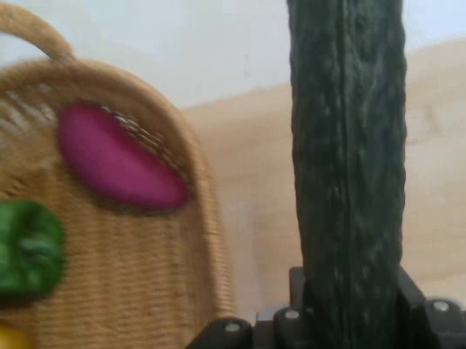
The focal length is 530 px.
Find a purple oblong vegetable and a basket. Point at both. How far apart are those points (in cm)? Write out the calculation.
Purple oblong vegetable: pixel (118, 161), depth ≈ 36.2 cm
Basket: pixel (146, 286), depth ≈ 37.5 cm
Gap in the image plane ≈ 9.0 cm
Depth gap = 37.5 - 36.2 = 1.3 cm
Distance = sqrt(gap in the image plane^2 + depth gap^2) = sqrt(9.0^2 + 1.3^2) = 9.1 cm
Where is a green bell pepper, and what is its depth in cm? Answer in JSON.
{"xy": [13, 245], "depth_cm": 34.2}
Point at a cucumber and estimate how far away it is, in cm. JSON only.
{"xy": [347, 173], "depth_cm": 13.9}
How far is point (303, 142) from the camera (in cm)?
14.5
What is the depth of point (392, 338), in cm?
15.3
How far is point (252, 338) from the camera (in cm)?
13.7
